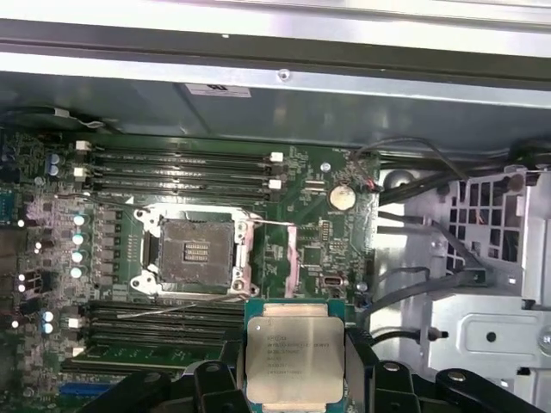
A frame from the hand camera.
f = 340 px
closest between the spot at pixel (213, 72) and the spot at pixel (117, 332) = spot at pixel (213, 72)
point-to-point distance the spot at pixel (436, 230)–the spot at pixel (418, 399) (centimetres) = 22.0
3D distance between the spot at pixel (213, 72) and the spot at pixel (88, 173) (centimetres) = 18.3
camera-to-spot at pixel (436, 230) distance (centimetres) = 29.0
